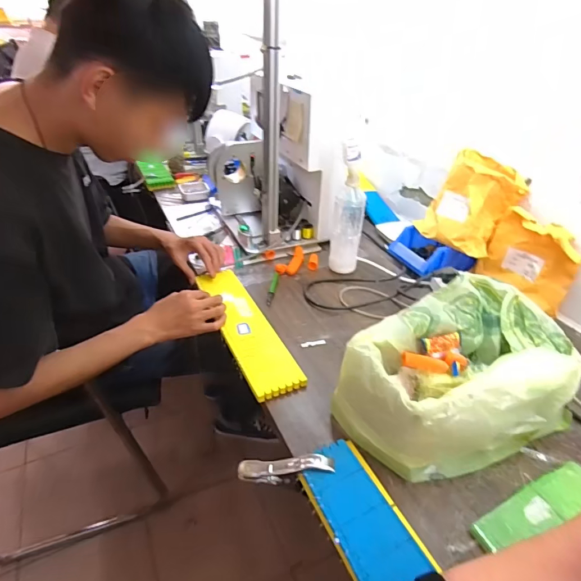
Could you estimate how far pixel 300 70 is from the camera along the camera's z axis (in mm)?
1156

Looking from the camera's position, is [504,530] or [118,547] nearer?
[504,530]

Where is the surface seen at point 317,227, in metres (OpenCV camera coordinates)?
(0.063, -0.150, 0.948)

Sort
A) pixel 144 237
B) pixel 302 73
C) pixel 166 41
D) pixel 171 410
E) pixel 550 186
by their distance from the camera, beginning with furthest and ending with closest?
1. pixel 171 410
2. pixel 302 73
3. pixel 144 237
4. pixel 550 186
5. pixel 166 41

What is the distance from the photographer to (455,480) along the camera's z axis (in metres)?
0.49

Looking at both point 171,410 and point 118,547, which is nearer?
point 118,547

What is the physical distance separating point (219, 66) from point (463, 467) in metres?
1.38

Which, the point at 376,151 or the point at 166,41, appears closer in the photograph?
the point at 166,41

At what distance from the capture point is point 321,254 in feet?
3.08

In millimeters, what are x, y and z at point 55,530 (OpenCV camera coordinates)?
(-639, 653, 1086)

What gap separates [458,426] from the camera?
0.45 metres

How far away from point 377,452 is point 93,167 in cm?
143.2

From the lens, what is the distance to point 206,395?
1.40 m

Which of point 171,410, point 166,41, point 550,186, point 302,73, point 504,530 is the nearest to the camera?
point 504,530

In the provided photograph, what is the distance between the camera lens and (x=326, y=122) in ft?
3.89

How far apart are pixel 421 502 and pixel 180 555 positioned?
31.94 inches

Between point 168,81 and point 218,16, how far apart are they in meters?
1.32

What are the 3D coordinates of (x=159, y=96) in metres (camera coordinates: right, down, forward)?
(-0.187, -0.277, 0.570)

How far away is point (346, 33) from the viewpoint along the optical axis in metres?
1.08

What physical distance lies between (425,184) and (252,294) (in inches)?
21.57

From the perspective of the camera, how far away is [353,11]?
3.545 feet

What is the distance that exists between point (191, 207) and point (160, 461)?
834 millimetres

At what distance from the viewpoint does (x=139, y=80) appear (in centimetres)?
54.7
